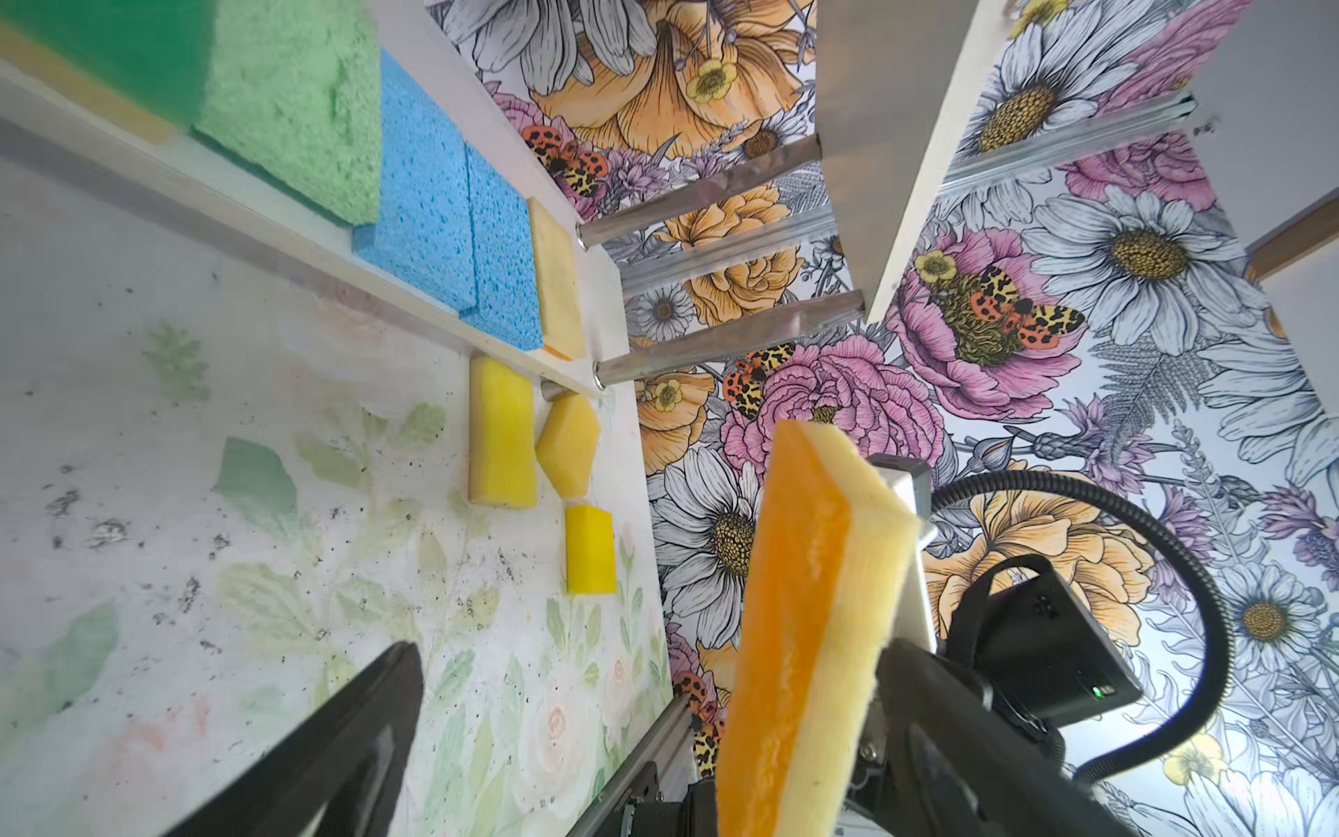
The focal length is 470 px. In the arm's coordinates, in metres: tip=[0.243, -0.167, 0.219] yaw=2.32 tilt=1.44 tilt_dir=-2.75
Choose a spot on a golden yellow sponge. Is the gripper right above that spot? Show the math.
Golden yellow sponge: at (834, 542)
Where the gripper would land: (14, 744)
Offset right in the image ≈ 0.003 m
Offset up in the image ≈ 0.021 m
Image right, in the arm's axes = (cos(yaw), sin(yaw)) = (cos(2.32), sin(2.32)) = (-0.681, 0.732)
Image up, in the arm's axes = (-sin(yaw), cos(yaw)) = (-0.732, -0.681)
Move = offset right * image right + offset up * image up = 0.003 * (-0.681, 0.732) + 0.021 * (-0.732, -0.681) = (-0.017, -0.012) m
Target = tip + move = (0.243, -0.167) + (-0.017, -0.012) = (0.226, -0.179) m
Distance to move = sqrt((-0.017)^2 + (-0.012)^2) = 0.021 m
Lined up (within 0.02 m)? 0.021 >= 0.02, so no
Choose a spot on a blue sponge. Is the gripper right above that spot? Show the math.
Blue sponge: at (415, 242)
Where the gripper would land: (14, 744)
Offset right in the image ≈ -0.013 m (as if seen from straight overhead; perspective puts the point's pixel right of the landing spot)
Offset up in the image ≈ 0.205 m
Image right, in the arm's axes = (cos(yaw), sin(yaw)) = (cos(2.32), sin(2.32)) = (-0.681, 0.732)
Image up, in the arm's axes = (-sin(yaw), cos(yaw)) = (-0.732, -0.681)
Move = offset right * image right + offset up * image up = -0.013 * (-0.681, 0.732) + 0.205 * (-0.732, -0.681) = (-0.141, -0.149) m
Target = tip + move = (0.243, -0.167) + (-0.141, -0.149) = (0.102, -0.316) m
Distance to move = sqrt((-0.141)^2 + (-0.149)^2) = 0.205 m
Lined up (within 0.02 m)? 0.205 >= 0.02, so no
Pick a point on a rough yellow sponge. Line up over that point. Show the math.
Rough yellow sponge: at (504, 483)
Where the gripper would land: (14, 744)
Offset right in the image ≈ 0.174 m
Offset up in the image ≈ 0.188 m
Image right, in the arm's axes = (cos(yaw), sin(yaw)) = (cos(2.32), sin(2.32)) = (-0.681, 0.732)
Image up, in the arm's axes = (-sin(yaw), cos(yaw)) = (-0.732, -0.681)
Move = offset right * image right + offset up * image up = 0.174 * (-0.681, 0.732) + 0.188 * (-0.732, -0.681) = (-0.256, -0.001) m
Target = tip + move = (0.243, -0.167) + (-0.256, -0.001) = (-0.013, -0.168) m
Distance to move = sqrt((-0.256)^2 + (-0.001)^2) = 0.256 m
Already lined up (within 0.02 m)? 0.256 >= 0.02, so no
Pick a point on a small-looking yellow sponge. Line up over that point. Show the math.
Small-looking yellow sponge: at (593, 579)
Where the gripper would land: (14, 744)
Offset right in the image ≈ 0.338 m
Offset up in the image ≈ 0.175 m
Image right, in the arm's axes = (cos(yaw), sin(yaw)) = (cos(2.32), sin(2.32)) = (-0.681, 0.732)
Image up, in the arm's axes = (-sin(yaw), cos(yaw)) = (-0.732, -0.681)
Move = offset right * image right + offset up * image up = 0.338 * (-0.681, 0.732) + 0.175 * (-0.732, -0.681) = (-0.358, 0.128) m
Target = tip + move = (0.243, -0.167) + (-0.358, 0.128) = (-0.115, -0.039) m
Distance to move = sqrt((-0.358)^2 + 0.128^2) = 0.380 m
Already lined up (within 0.02 m)? 0.380 >= 0.02, so no
